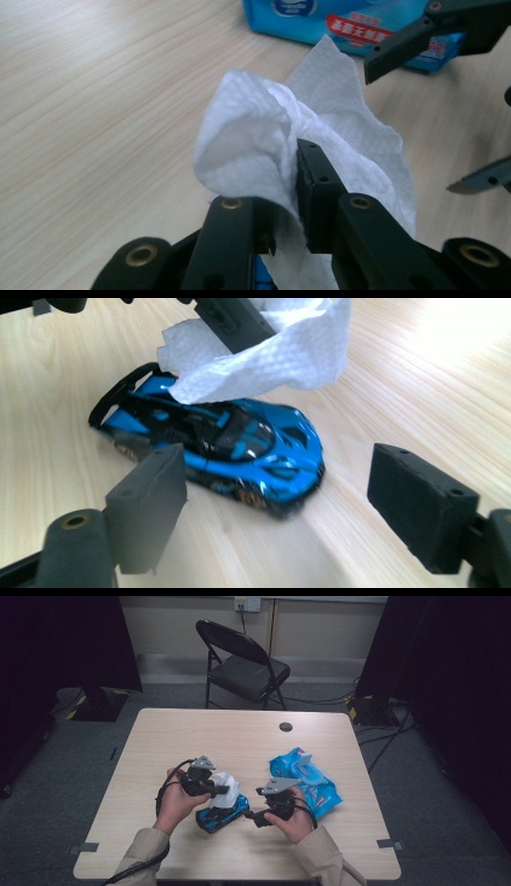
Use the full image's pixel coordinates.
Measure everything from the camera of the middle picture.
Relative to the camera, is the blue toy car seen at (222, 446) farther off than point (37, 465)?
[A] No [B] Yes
A
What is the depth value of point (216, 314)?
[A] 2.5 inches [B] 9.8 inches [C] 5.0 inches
C
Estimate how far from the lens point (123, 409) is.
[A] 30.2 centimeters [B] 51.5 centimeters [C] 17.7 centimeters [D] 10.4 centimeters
C
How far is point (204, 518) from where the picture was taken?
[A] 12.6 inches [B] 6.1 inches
B
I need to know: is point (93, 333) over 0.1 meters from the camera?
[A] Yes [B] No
A
